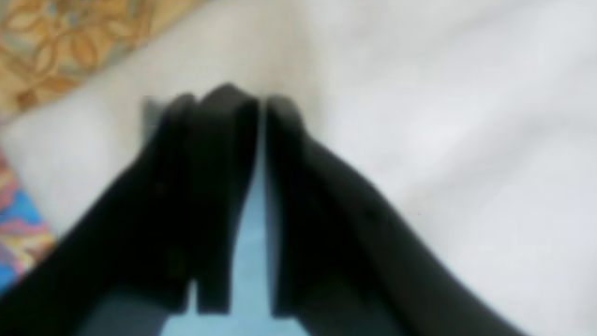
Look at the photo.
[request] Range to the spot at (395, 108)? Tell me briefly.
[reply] About 17 cm.
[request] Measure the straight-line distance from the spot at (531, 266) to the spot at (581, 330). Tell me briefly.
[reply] Best guess: 3 cm.
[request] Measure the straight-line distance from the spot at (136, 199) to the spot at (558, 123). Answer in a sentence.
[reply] The distance is about 15 cm.
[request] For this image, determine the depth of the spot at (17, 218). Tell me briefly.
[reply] Maybe 17 cm.
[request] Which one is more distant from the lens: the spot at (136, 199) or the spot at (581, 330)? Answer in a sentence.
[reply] It would be the spot at (581, 330).
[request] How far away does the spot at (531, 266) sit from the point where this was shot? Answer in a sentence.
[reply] It's roughly 18 cm from the lens.
